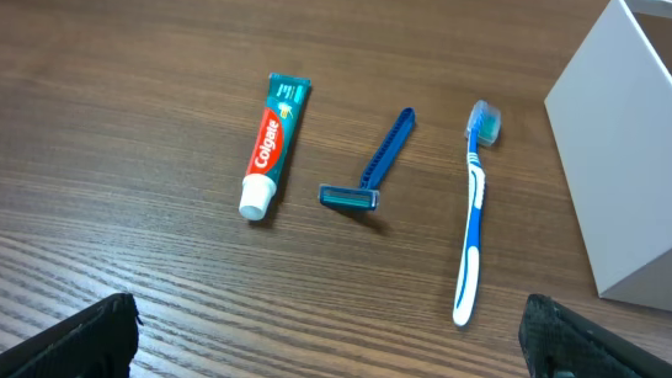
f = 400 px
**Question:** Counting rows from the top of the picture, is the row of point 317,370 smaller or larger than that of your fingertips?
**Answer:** larger

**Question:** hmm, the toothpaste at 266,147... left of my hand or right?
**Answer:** left

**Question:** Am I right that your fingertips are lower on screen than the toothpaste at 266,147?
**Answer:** yes

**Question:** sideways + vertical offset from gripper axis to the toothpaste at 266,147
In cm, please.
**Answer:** left 4.4cm; down 3.1cm

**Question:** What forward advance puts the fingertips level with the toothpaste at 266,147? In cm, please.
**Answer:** 17.7cm

